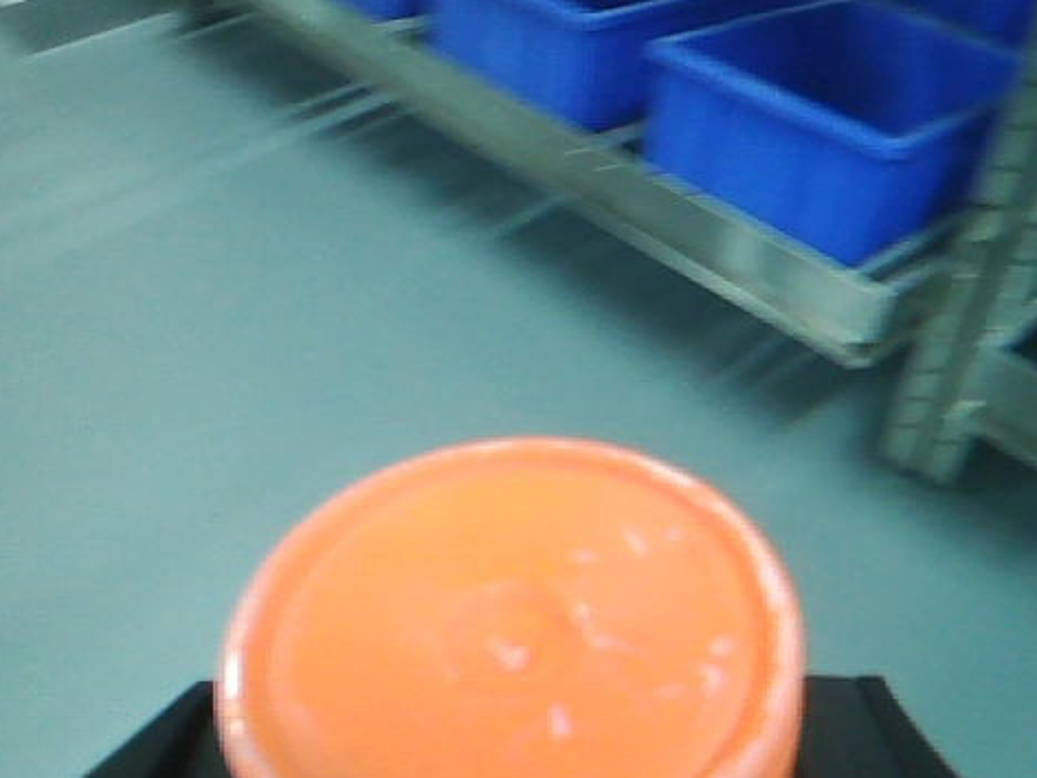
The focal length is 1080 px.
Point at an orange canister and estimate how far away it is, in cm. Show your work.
Position in the image: (506, 664)
Endpoints: (218, 726), (800, 726)
Span in pixels = 800 - 218 = 582 px
True span: about 5.0 cm
Distance from the camera = focal length * true span / span in pixels = 1080 * 5.0 / 582 = 9.3 cm
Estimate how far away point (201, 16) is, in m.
2.588
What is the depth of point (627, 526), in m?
0.107
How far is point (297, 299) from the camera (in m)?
1.816
